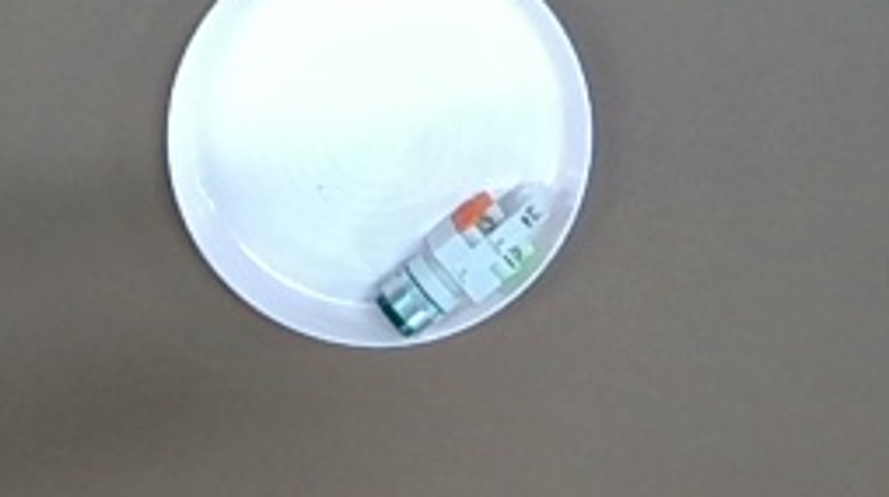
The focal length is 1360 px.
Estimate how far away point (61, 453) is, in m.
0.632
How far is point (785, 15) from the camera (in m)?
0.592
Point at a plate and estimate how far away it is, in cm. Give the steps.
Position in the image: (379, 71)
Endpoints: (169, 136), (589, 136)
Size in pixels = 589 - 169 = 420 px
Real size: about 18.4 cm
Depth = focal length * real size / size in pixels = 1360 * 18.4 / 420 = 59.6 cm
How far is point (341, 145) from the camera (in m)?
0.602
